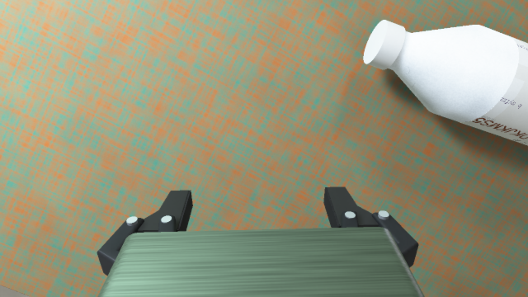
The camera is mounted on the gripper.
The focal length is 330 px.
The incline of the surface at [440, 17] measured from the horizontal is 0°.
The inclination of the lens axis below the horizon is 78°.
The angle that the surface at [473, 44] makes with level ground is 36°.
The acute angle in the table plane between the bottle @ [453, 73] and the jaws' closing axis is 19°.
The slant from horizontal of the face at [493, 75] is 4°.
